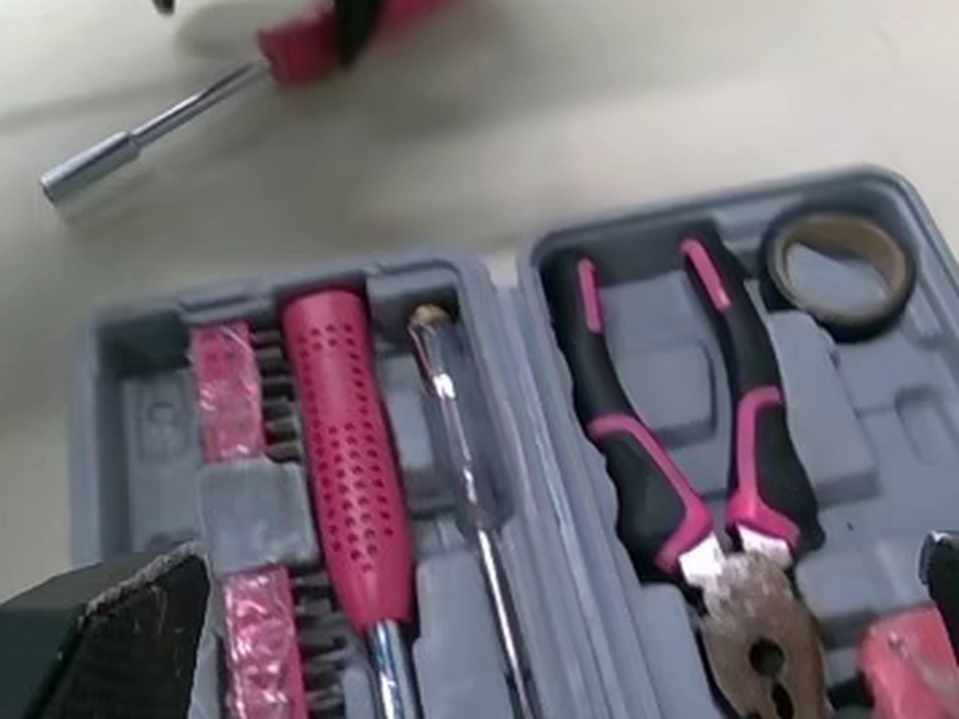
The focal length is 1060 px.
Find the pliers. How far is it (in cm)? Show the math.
Pixel: (758, 628)
Edges: (618, 529), (806, 479)
Size in the image = √((806 − 618)² + (529 − 479)²) = 195 px
Actual size ≈ 4.9 cm
Distance from the camera = focal length × actual size / size in the image = 1060 × 4.9 / 195 = 26.6 cm
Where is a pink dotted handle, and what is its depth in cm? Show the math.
Pixel: (327, 337)
Edges: (307, 468), (392, 452)
Size in the image = √((392 − 307)² + (468 − 452)²) = 86 px
Actual size ≈ 2.2 cm
Distance from the camera = focal length × actual size / size in the image = 1060 × 2.2 / 86 = 27.1 cm
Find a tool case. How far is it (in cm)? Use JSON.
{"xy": [919, 432], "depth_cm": 27.6}
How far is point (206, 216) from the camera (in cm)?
33.0
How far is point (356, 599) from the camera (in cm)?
25.6
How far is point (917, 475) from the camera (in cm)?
26.9
